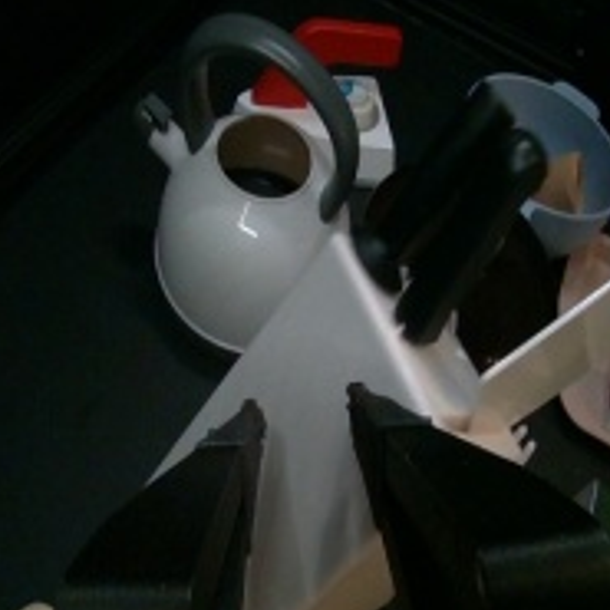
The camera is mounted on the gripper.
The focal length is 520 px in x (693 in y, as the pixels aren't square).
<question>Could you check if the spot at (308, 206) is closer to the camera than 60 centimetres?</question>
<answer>Yes.</answer>
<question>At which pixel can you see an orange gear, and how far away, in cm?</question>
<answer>No orange gear visible.</answer>
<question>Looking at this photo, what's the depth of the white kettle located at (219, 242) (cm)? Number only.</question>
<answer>27.8</answer>
